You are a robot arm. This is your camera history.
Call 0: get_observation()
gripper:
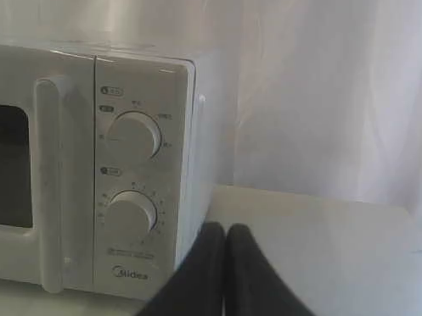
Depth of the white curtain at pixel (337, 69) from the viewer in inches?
25.2 in
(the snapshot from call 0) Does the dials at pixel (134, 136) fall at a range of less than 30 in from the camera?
yep
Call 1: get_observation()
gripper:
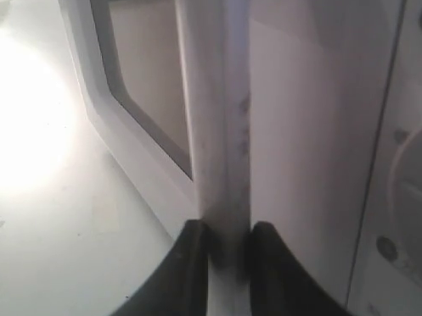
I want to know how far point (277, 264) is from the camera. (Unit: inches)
3.5 in
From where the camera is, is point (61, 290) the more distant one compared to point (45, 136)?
nope
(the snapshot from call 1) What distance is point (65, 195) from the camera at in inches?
14.0 in
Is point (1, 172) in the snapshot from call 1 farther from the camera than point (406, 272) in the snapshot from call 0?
nope
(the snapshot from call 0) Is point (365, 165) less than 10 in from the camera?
nope
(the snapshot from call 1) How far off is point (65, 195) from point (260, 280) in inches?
11.8 in
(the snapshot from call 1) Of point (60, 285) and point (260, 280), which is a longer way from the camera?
point (60, 285)
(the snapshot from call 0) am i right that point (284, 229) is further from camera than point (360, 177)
nope
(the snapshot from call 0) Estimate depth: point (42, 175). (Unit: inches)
14.8 in
